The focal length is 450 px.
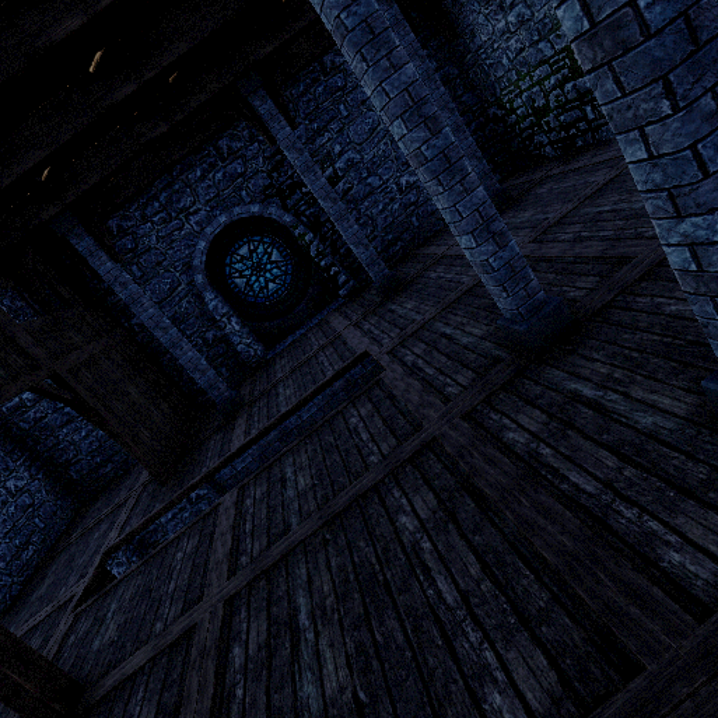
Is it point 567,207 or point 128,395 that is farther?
point 128,395

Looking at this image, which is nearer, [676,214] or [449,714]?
[676,214]

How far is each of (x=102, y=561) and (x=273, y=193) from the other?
30.7ft

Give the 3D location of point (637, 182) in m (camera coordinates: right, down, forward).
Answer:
(1.35, -0.86, 2.17)

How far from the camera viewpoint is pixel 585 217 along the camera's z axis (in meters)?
6.91

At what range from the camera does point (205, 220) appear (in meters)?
11.9

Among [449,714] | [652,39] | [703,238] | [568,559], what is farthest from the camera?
[568,559]

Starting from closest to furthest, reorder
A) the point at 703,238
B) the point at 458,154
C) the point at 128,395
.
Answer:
the point at 703,238 → the point at 458,154 → the point at 128,395

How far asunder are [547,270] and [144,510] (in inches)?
330

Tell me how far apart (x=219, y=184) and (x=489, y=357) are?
9564 millimetres

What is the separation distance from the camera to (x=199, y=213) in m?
11.8

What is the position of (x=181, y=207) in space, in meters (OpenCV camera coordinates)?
(-4.71, -4.02, 11.72)

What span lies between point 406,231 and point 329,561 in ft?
35.1

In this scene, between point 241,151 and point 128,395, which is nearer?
point 128,395

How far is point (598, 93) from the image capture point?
2014 mm

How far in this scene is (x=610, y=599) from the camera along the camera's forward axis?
2.37m

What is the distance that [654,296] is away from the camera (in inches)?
169

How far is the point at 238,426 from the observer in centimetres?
935

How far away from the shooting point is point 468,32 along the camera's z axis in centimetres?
1130

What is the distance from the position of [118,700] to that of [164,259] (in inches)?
397

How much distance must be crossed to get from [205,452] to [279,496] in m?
4.33

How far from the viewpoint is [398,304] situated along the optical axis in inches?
373

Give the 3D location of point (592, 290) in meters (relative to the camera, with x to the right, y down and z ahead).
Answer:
(2.62, -0.78, 5.04)
